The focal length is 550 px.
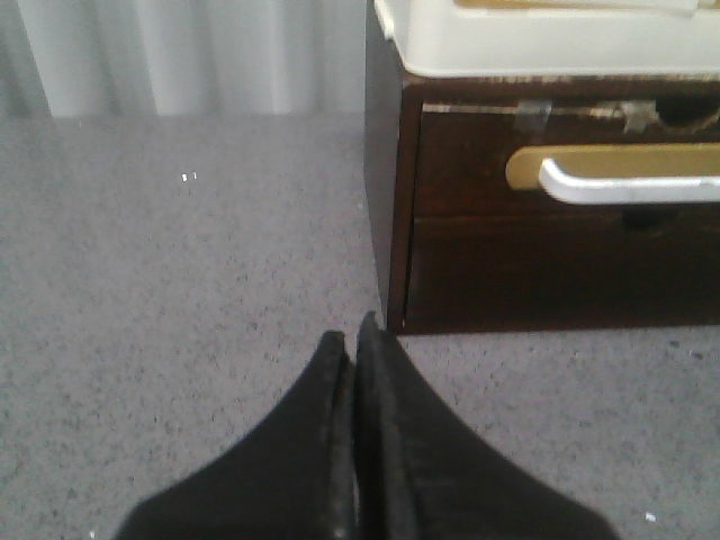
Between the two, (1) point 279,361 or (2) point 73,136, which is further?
(2) point 73,136

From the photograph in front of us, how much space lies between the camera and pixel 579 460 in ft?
1.147

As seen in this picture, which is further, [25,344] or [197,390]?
[25,344]

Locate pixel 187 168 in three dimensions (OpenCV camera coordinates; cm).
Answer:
(-20.2, -9.0, 64.5)

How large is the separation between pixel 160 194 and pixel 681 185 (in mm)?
490

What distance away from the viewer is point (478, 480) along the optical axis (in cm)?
6.4

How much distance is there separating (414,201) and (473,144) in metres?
0.051

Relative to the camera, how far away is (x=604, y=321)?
43.1 centimetres

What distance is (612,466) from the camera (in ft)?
1.138

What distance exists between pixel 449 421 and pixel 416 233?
286mm

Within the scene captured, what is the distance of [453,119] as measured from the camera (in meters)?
0.318

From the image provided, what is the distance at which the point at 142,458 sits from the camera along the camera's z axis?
0.351m

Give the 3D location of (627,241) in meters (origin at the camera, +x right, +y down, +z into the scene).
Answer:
(0.182, -0.003, 0.380)

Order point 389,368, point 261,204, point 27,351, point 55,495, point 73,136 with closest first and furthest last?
point 389,368 < point 55,495 < point 27,351 < point 261,204 < point 73,136

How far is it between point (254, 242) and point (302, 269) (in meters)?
0.063

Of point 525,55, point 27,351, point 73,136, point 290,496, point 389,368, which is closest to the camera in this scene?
point 290,496

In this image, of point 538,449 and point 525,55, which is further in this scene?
point 538,449

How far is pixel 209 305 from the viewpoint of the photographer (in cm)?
45.9

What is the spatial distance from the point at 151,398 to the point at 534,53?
1.087 feet

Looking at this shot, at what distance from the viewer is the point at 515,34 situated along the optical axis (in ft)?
0.975

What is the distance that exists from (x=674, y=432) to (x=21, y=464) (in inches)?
16.46

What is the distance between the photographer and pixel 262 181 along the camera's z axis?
62.1 cm

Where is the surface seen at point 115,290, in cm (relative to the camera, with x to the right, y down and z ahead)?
(-21.0, 3.9, 47.5)
